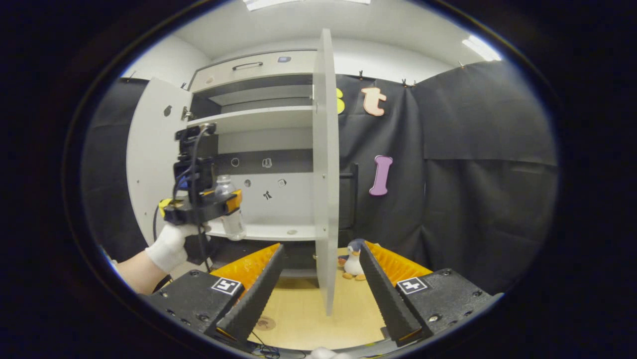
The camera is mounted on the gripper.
Compute the depth of the spot at column 364, row 183 in camera coordinates. Use cm.
=> 101.5 cm
What's the depth of the spot at column 305, row 134 in this frame, in cm?
=> 69.9 cm
For the spot at column 307, row 264 and the spot at column 345, row 72, which is farther from the camera?
=> the spot at column 345, row 72
How far are the spot at column 307, row 264 and the spot at column 432, row 247 from each other, in cm?
=> 93.7 cm
From this vantage point, how far off is the spot at column 276, row 120, in cm?
=> 54.9 cm
Estimate the true distance between the spot at column 364, row 183 and the spot at column 305, row 134. Use cm.
=> 54.5 cm
Which one is closer up, the spot at column 432, row 247 or the spot at column 410, row 248?
=> the spot at column 432, row 247
How far are the spot at column 276, row 120 and the spot at column 410, row 248 from each other, in cm?
=> 133.7 cm
